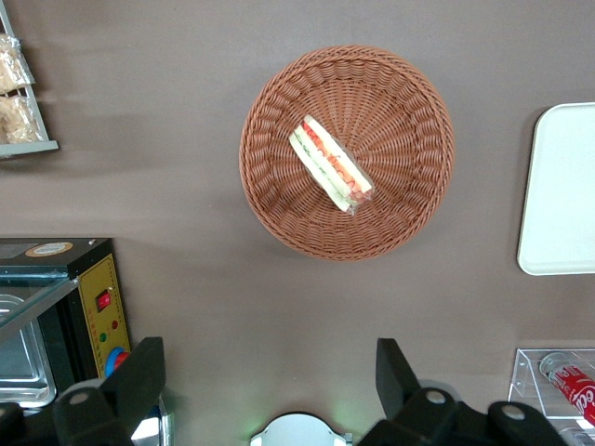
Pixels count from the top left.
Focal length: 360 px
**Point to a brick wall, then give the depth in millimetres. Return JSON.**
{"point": null, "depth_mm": null}

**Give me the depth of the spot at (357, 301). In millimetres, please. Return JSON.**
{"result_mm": 620}

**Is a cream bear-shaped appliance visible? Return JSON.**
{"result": false}

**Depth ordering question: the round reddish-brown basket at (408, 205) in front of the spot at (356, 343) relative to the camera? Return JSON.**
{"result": true}

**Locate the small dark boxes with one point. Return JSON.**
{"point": null}

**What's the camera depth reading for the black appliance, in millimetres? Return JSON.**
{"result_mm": 489}

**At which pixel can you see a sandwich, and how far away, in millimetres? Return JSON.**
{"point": [330, 166], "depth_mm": 458}

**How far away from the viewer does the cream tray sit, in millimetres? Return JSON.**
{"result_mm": 546}

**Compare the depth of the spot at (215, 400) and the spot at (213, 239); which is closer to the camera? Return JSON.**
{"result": "spot at (213, 239)"}

